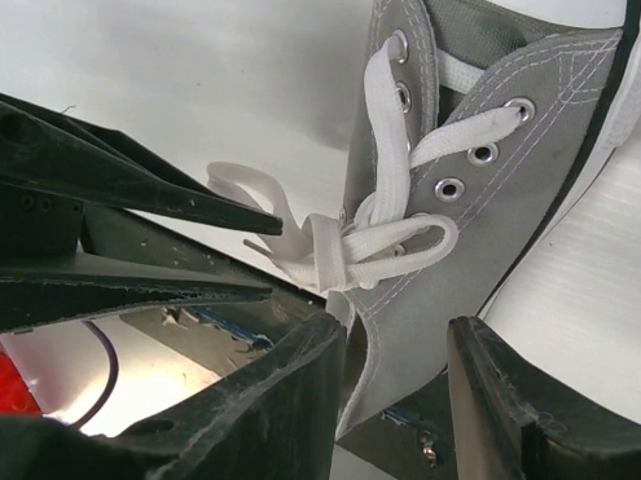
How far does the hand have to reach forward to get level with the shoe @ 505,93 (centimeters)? 5.1
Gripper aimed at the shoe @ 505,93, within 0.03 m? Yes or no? No
